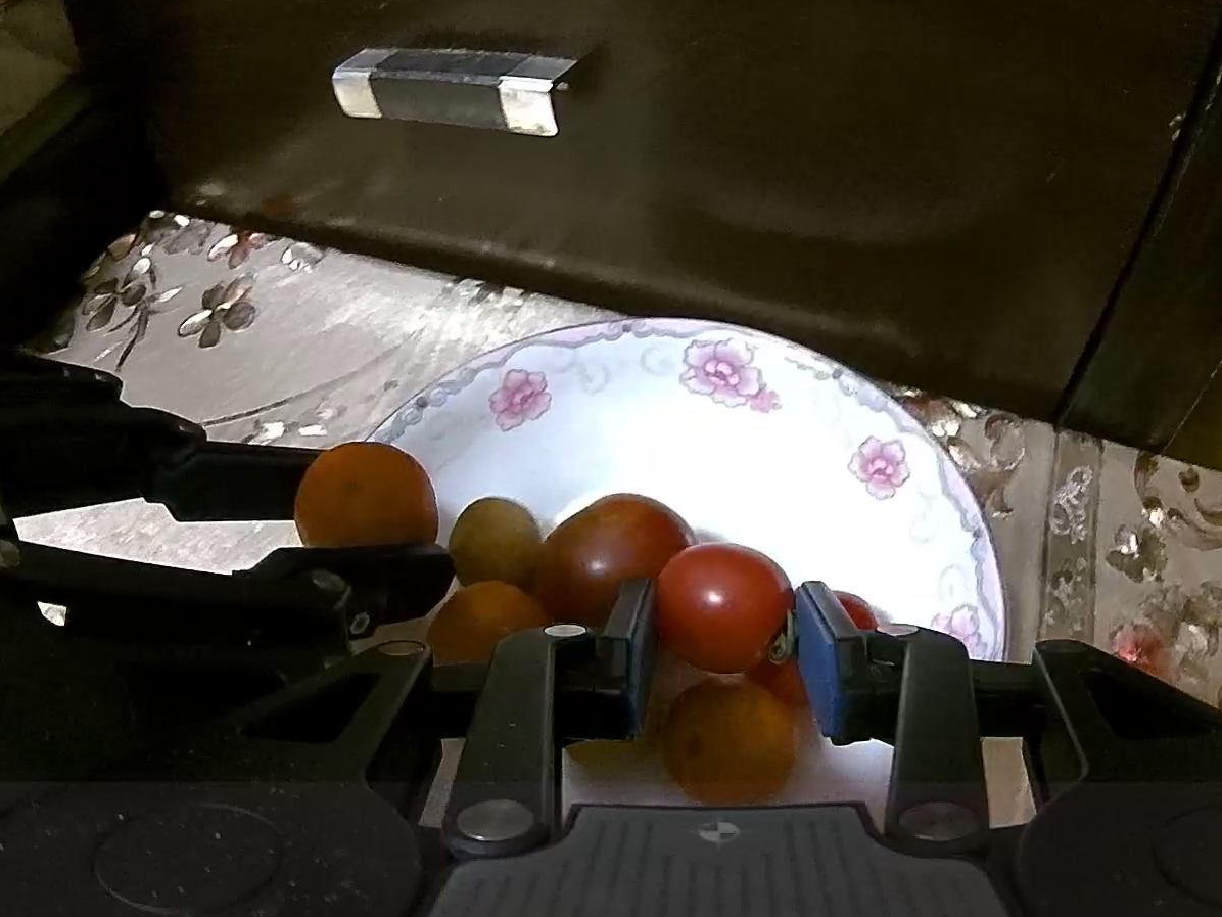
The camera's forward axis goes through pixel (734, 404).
Input: What translation vector, in millimeters, points from the camera to the drawer handle? Axes: x right, y up, z forward.
Output: -79, 103, 213
